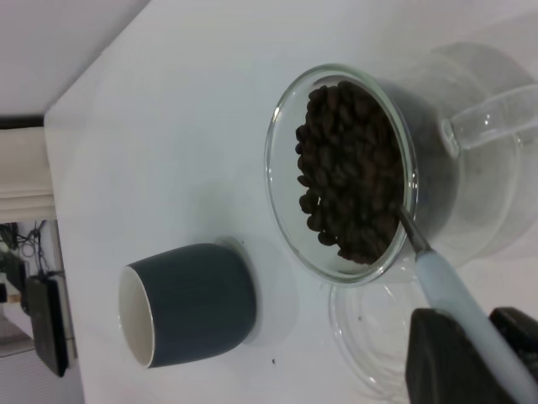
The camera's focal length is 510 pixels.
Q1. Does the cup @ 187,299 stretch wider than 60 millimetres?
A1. yep

